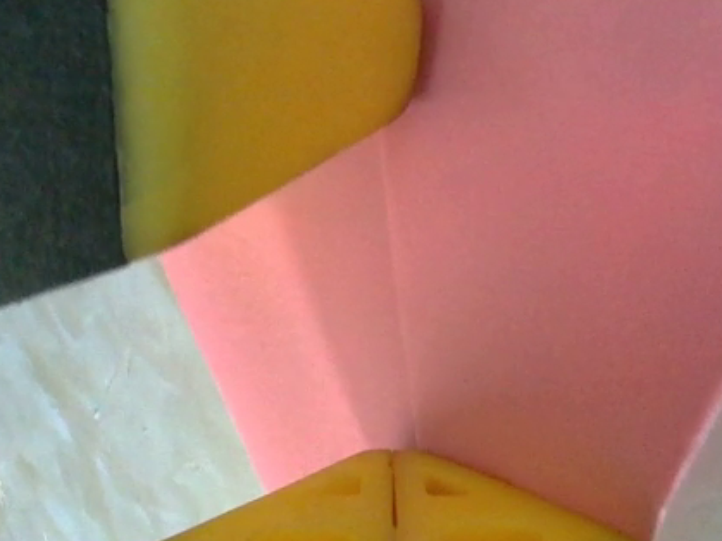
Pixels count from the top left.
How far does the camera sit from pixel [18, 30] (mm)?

The camera is 51 mm from pixel [18, 30].

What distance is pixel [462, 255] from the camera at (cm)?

Close to 8.5 cm.

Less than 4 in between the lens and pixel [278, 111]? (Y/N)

Y.

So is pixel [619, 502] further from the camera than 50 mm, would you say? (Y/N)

Y.

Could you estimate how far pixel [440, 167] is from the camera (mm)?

Close to 84 mm.

